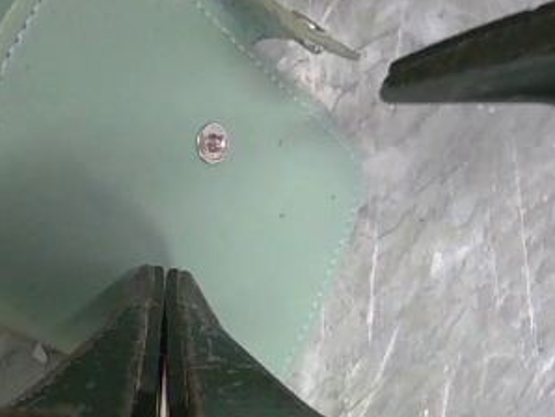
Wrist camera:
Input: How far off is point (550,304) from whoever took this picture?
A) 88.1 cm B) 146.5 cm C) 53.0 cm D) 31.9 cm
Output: D
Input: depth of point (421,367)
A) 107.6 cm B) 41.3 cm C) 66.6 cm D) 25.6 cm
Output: D
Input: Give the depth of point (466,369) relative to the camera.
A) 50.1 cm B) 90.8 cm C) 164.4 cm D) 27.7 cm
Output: D
